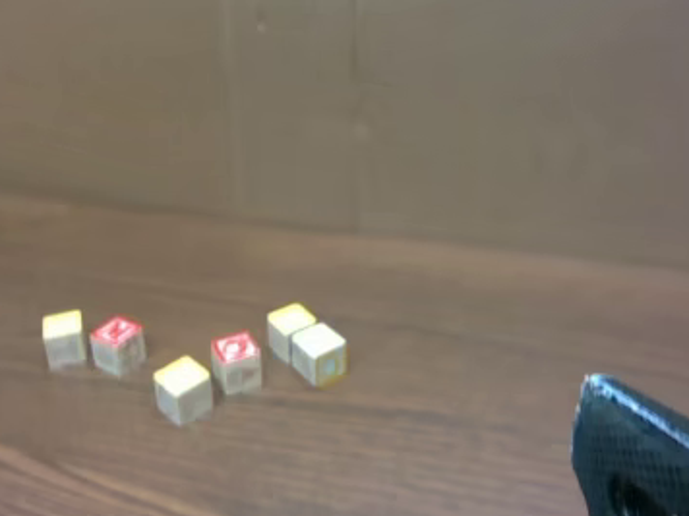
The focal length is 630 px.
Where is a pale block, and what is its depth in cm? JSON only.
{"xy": [180, 381], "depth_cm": 43.7}
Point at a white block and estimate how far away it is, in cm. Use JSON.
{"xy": [60, 325], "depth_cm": 50.8}
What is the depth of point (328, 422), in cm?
43.4
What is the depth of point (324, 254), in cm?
65.6
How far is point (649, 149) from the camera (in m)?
0.563
